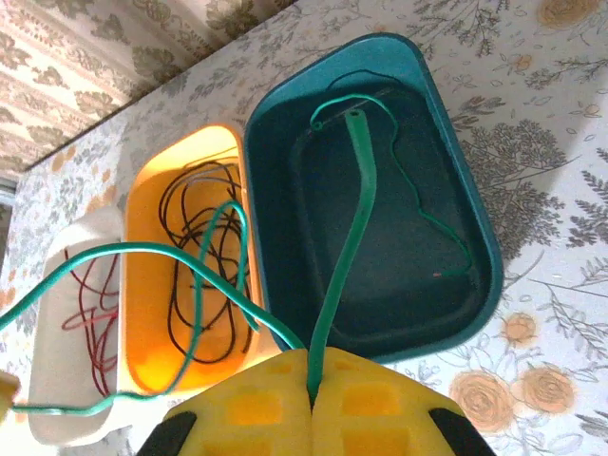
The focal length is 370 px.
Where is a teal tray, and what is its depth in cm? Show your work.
Location: (400, 313)
Edge pixels: (257, 251), (468, 167)
Apparent span = sqrt((468 - 257)^2 + (251 - 167)^2) = 227 px
Real span ≈ 16.1 cm
Depth = focal length * real span / apparent span = 370 * 16.1 / 227 = 26.2 cm
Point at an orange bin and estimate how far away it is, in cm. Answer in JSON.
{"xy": [155, 360], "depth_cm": 35.9}
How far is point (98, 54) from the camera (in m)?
0.504
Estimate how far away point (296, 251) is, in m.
0.330
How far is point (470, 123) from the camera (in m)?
0.300
